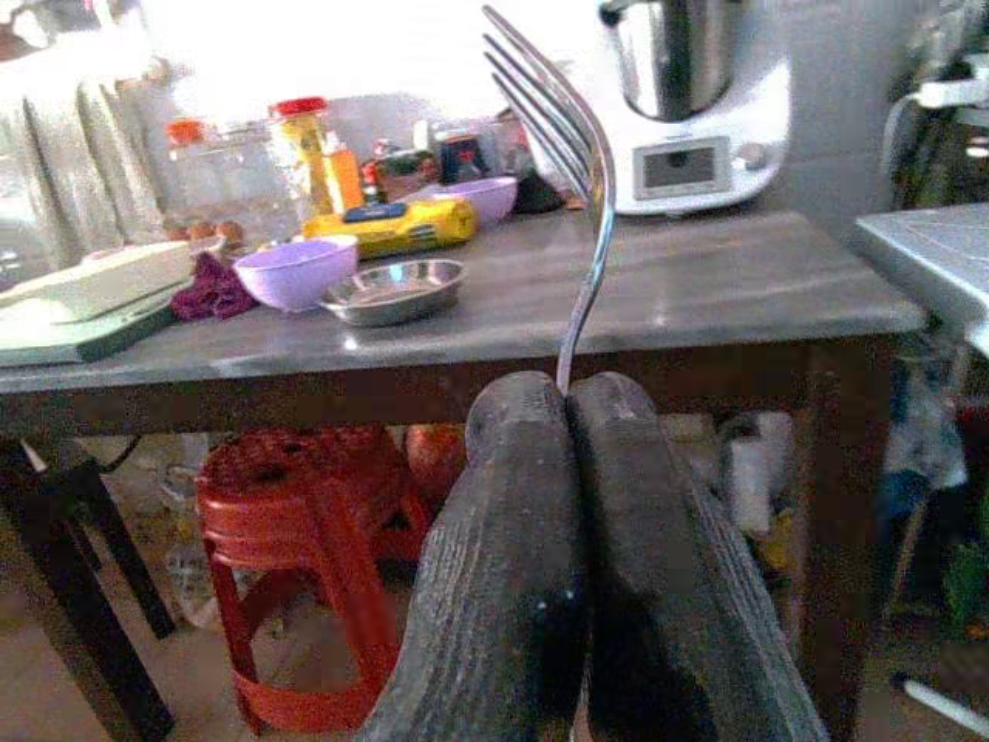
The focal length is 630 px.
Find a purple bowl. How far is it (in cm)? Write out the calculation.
Location: (286, 277)
Endpoints: (244, 284), (355, 268)
Apparent size = sqrt((355 - 244)**2 + (284 - 268)**2) = 112 px
Actual size ~ 12.3 cm
Distance from the camera = focal length * actual size / apparent size = 630 * 12.3 / 112 = 69.2 cm
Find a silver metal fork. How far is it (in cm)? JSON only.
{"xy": [558, 116], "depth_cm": 11.5}
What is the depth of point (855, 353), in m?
0.486
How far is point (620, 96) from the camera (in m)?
0.885
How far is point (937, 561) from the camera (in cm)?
94.6
